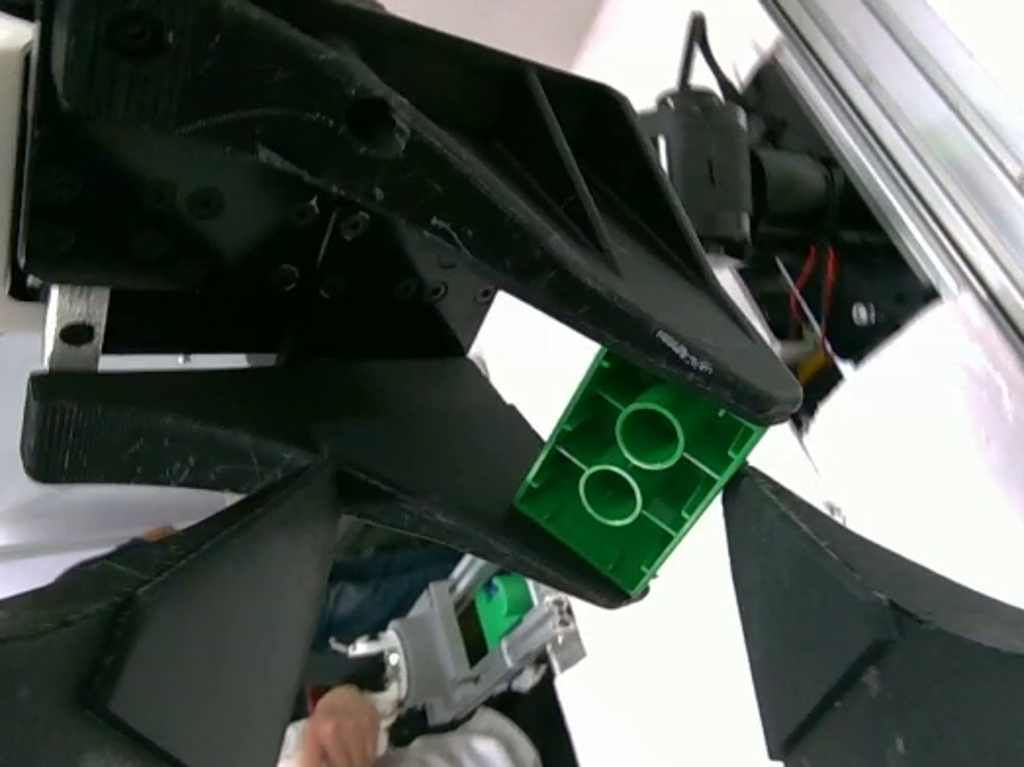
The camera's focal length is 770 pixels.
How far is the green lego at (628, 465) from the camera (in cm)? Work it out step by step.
Real size ≈ 3.0 cm
Edges: (561, 421), (699, 513)
Size in the image = sqrt((699 - 561)^2 + (513 - 421)^2) = 166 px
Depth = focal length * real size / size in the image = 770 * 3.0 / 166 = 13.9 cm
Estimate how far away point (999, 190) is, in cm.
37.9
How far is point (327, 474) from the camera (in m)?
0.14
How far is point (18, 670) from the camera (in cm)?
6.1
